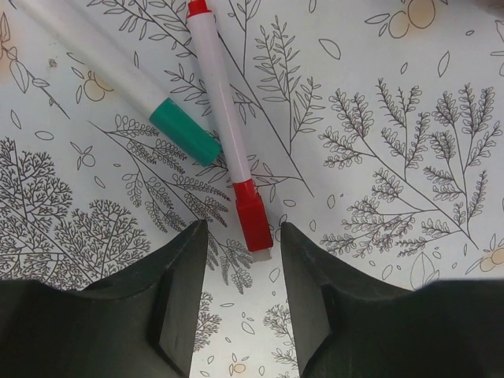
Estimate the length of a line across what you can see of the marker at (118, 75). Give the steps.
Real size: about 1.2 cm
Opposite edges: (110, 85), (130, 62)
Apparent size = sqrt((130 - 110)^2 + (85 - 62)^2) = 30 px
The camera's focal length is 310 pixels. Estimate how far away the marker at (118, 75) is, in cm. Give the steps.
Depth = focal length * real size / apparent size = 310 * 1.2 / 30 = 12.4 cm
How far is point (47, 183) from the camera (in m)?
0.138
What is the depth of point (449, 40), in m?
0.129
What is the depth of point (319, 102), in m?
0.134
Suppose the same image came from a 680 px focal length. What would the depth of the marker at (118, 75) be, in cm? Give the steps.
Depth = focal length * real size / apparent size = 680 * 1.2 / 30 = 27.2 cm
